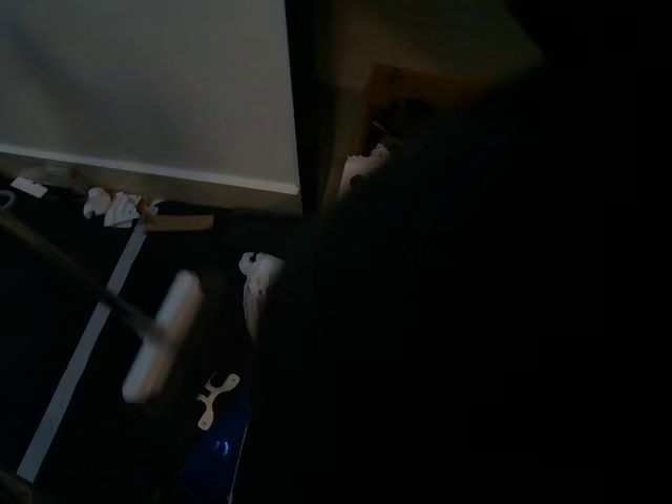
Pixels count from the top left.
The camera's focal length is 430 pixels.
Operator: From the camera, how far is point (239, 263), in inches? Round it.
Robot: About 31 inches.
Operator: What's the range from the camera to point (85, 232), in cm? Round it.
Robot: About 84 centimetres.
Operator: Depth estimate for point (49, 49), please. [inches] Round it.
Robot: About 25 inches.
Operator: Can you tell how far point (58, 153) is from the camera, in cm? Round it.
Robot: About 82 centimetres.
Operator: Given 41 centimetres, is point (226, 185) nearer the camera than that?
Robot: Nope.
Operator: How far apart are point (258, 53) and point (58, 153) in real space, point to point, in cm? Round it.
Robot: About 51 centimetres.
